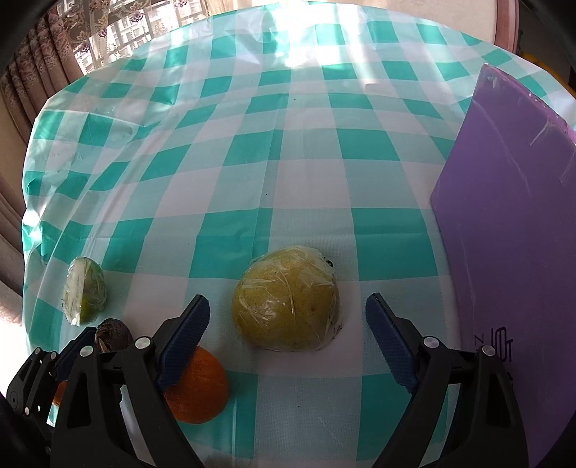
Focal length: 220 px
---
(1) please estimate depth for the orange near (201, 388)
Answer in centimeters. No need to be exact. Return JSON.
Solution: {"estimate_cm": 8}
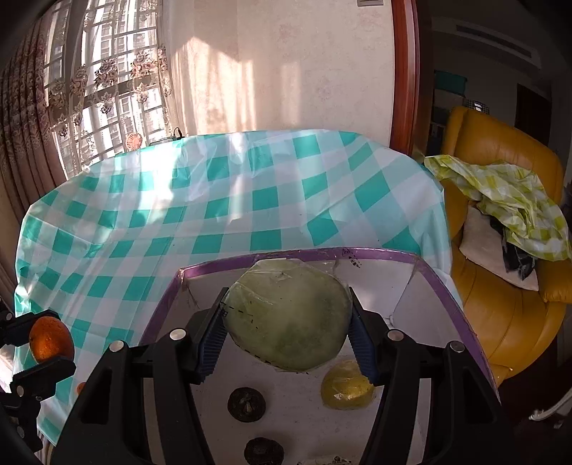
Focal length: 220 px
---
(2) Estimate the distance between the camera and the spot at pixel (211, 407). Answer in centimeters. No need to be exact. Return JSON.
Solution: {"estimate_cm": 18}
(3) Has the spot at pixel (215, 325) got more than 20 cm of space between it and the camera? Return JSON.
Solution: {"estimate": false}
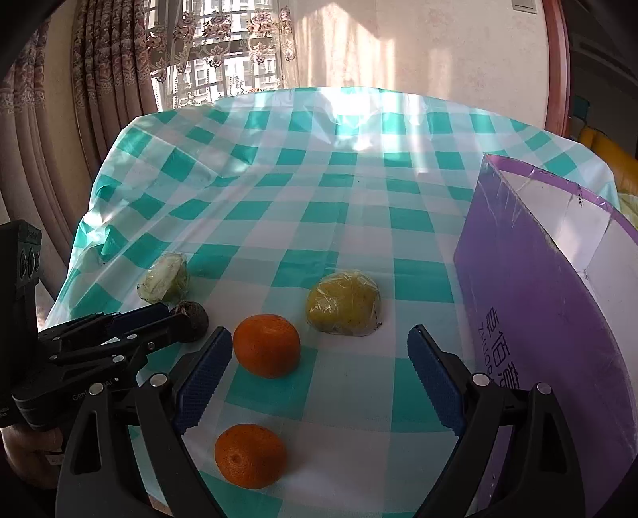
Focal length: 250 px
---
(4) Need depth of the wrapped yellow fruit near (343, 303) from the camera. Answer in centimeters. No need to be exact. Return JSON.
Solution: {"estimate_cm": 18}
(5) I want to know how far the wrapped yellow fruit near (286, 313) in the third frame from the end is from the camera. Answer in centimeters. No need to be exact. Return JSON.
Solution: {"estimate_cm": 10}
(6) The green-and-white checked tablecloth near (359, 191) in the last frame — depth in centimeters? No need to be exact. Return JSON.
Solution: {"estimate_cm": 37}
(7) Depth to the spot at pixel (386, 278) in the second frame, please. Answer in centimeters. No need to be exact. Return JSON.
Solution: {"estimate_cm": 22}
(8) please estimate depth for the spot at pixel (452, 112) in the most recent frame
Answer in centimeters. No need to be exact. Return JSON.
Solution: {"estimate_cm": 43}
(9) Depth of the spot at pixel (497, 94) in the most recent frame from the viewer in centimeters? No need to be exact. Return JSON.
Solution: {"estimate_cm": 49}
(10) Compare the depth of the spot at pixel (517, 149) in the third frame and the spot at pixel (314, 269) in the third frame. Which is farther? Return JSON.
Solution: {"estimate": "spot at pixel (517, 149) in the third frame"}
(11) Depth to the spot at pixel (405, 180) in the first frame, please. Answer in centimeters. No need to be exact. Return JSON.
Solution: {"estimate_cm": 17}
